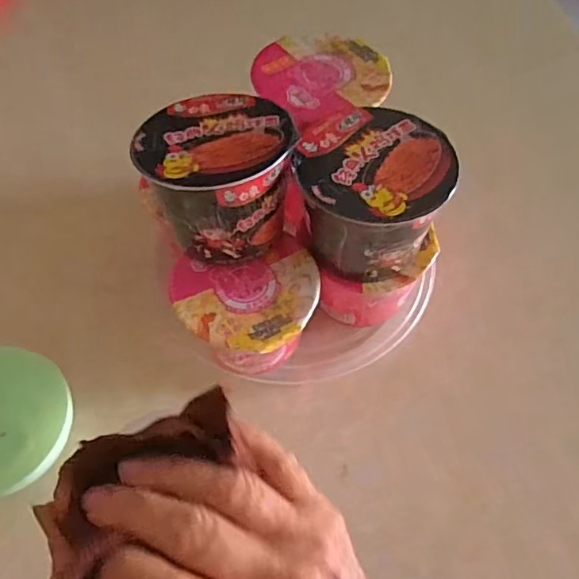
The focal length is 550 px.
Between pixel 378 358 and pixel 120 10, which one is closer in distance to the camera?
pixel 378 358

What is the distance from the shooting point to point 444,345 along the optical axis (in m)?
0.431

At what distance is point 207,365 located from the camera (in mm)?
420

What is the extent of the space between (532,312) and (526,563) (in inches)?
7.40

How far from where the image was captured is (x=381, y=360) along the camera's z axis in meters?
0.416

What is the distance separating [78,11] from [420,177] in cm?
61.9

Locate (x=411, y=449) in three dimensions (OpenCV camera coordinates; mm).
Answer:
(86, 112, 386)

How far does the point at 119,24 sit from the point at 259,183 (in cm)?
56.0

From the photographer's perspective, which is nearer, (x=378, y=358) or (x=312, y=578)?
(x=312, y=578)

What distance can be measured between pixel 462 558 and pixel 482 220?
292 mm

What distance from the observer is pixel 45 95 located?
752mm

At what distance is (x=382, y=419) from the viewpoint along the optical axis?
0.396 m

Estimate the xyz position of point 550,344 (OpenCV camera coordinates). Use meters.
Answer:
(0.202, 0.043, 0.424)

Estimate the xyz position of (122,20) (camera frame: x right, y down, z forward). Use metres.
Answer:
(-0.226, -0.365, 0.743)

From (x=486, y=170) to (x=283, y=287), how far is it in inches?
11.77

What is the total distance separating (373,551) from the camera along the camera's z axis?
35.9 cm

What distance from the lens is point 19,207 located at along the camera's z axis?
50.9 centimetres

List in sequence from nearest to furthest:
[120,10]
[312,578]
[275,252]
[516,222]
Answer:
[312,578] → [275,252] → [516,222] → [120,10]

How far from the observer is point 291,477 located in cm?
22.5

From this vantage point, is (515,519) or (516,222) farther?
(516,222)

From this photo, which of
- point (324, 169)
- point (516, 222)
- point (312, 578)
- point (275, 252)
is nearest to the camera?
point (312, 578)

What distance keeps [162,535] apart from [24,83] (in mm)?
718

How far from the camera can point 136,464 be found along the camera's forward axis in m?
0.219
